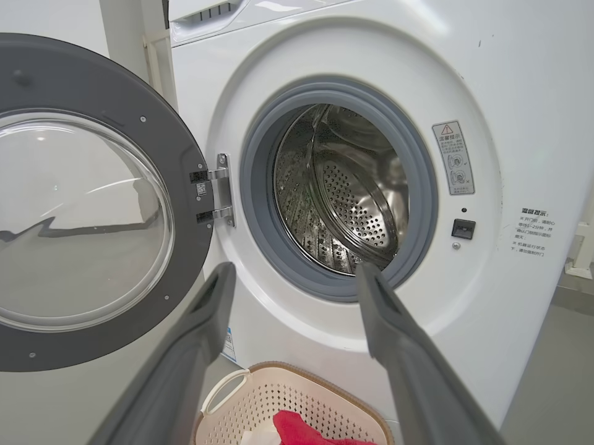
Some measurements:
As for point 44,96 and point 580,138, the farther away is point 44,96.
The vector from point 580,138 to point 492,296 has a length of 17.7 cm.
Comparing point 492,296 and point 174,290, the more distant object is point 174,290.
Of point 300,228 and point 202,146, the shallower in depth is point 202,146.
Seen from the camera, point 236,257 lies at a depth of 62.1 cm.
